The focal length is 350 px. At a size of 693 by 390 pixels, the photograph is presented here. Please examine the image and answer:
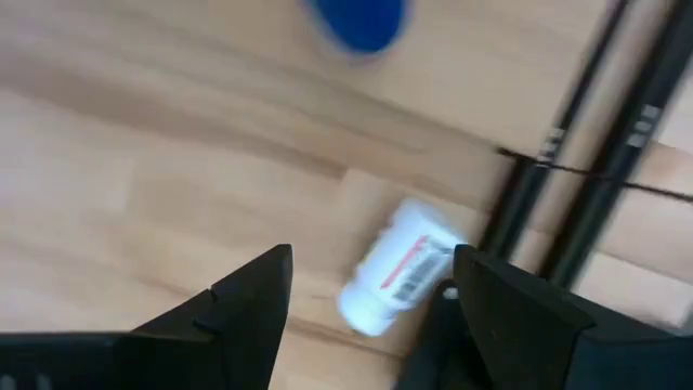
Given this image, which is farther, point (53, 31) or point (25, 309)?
point (25, 309)

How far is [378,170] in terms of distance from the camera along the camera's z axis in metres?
0.263

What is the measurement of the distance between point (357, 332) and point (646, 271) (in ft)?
0.784

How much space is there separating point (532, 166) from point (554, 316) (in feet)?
0.683

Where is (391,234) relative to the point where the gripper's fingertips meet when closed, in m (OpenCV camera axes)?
(0.022, 0.007, 0.129)

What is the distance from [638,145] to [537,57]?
0.107m

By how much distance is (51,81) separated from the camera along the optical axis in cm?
25.0

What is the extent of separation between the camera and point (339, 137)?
258 millimetres

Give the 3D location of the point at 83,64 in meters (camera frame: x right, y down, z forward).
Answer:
(-0.184, -0.094, 0.247)

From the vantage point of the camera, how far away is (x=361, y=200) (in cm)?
26.8

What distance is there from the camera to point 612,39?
0.737 ft

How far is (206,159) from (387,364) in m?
0.224

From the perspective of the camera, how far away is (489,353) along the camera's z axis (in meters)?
0.086

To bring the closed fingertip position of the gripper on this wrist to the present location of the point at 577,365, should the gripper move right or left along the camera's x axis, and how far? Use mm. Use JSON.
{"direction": "right", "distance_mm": 29}

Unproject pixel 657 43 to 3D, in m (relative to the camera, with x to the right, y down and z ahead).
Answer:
(0.211, -0.103, 0.234)

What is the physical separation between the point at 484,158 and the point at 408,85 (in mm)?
93

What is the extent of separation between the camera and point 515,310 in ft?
0.245

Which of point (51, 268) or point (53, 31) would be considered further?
point (51, 268)

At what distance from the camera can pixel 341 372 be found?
30.1 cm

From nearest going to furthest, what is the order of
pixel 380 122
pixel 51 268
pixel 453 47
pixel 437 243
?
pixel 453 47 → pixel 437 243 → pixel 380 122 → pixel 51 268

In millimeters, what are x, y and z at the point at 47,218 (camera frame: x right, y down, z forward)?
(-232, 17, 272)

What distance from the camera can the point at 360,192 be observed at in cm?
26.7

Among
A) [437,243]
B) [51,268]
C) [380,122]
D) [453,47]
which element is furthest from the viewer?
[51,268]

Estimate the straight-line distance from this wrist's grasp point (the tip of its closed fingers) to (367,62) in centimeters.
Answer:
13.6

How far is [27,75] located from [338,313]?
0.950ft

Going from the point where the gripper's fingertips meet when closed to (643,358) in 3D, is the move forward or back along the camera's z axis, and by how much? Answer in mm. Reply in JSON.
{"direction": "back", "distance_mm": 62}

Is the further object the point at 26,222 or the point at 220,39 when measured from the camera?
the point at 26,222
